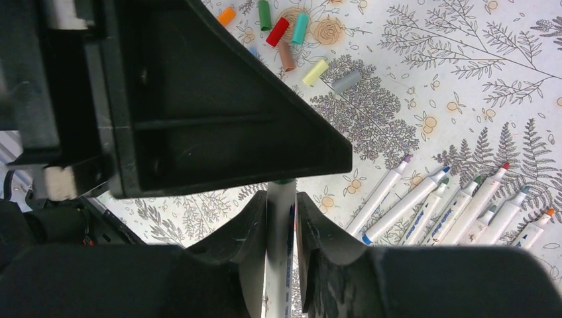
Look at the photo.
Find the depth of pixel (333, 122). Approx. 0.308 metres.
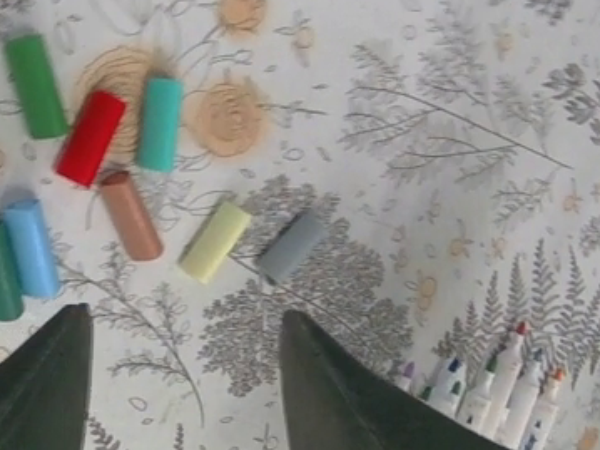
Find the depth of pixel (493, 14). Approx. 0.335 metres.
